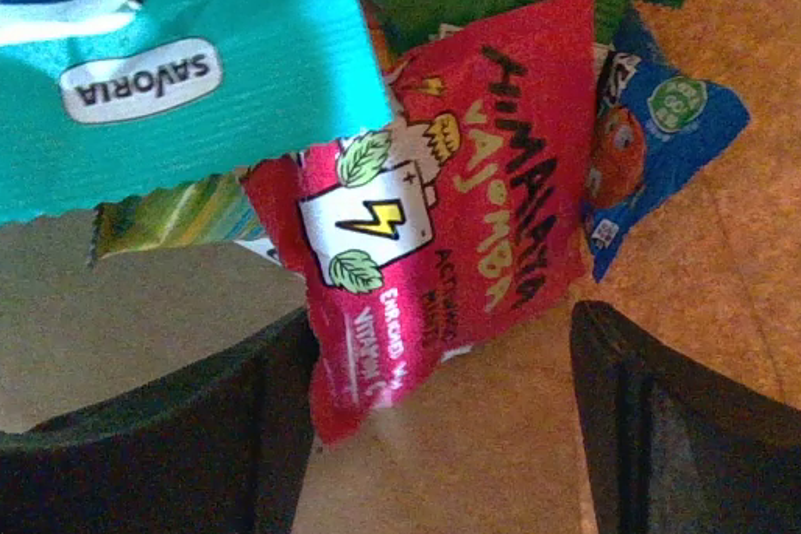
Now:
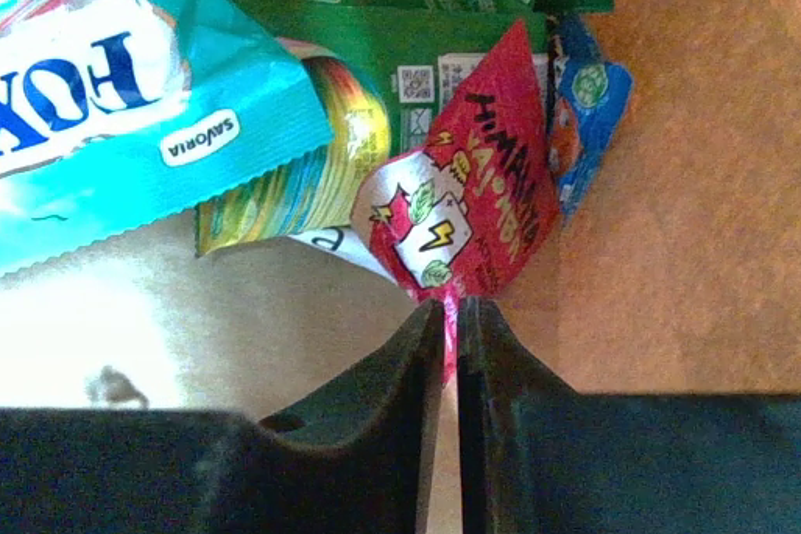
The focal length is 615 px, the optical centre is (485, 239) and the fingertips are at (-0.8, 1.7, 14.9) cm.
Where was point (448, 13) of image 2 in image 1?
out of view
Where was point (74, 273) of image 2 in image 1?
out of view
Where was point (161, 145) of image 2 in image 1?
[64, 81]
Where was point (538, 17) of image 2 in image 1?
out of view
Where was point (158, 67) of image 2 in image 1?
out of view
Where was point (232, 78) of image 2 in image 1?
out of view
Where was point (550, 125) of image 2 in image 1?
[598, 139]
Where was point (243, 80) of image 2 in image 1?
out of view
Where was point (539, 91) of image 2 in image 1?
[592, 88]
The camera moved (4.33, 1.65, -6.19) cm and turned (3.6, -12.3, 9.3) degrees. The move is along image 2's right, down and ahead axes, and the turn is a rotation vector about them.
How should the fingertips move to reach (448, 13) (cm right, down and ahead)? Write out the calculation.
Same point in image 1: out of view, so can't triangulate
Depth by eye ≈ 21.6 cm
Right of the camera = (x - centre x) * depth / focal length = (448 - 485) * 21.6 / 615 = -1.3 cm
Down from the camera = (y - centre y) * depth / focal length = (13 - 239) * 21.6 / 615 = -7.9 cm
Offset = (right, down, depth) - fingertips = (-1.3, -7.9, 21.6) - (-0.8, 1.7, 14.9) = (-0.5, -9.6, 6.7) cm
Would the fingertips close on that exact spot? no
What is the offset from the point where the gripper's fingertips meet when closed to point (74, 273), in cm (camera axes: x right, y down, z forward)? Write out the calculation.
Same point in image 1: out of view, so can't triangulate
Depth by eye ≈ 19.6 cm
Right of the camera ≈ -13.3 cm
Down from the camera ≈ 1.1 cm
Offset = (right, down, depth) - fingertips = (-13.3, 1.1, 19.6) - (-0.8, 1.7, 14.9) = (-12.5, -0.6, 4.7) cm
Would the fingertips close on that exact spot? no
